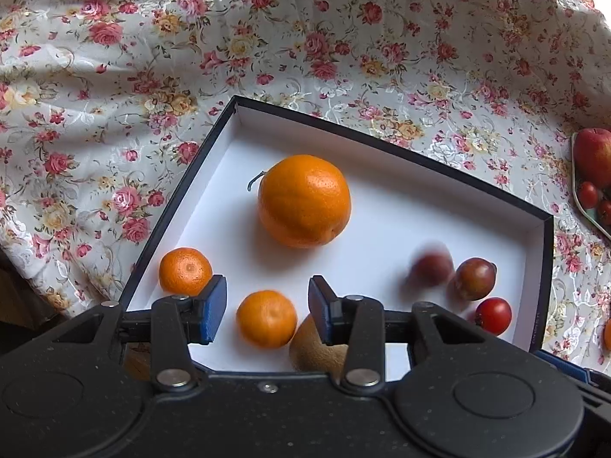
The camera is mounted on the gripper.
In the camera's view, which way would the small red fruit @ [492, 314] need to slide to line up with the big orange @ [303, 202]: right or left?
left
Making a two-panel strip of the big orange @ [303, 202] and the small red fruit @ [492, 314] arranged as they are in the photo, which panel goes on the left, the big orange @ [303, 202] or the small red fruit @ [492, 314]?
the big orange
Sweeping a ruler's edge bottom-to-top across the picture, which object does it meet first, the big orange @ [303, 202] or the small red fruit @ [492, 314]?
the small red fruit
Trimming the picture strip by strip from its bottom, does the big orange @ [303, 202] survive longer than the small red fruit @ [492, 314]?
yes
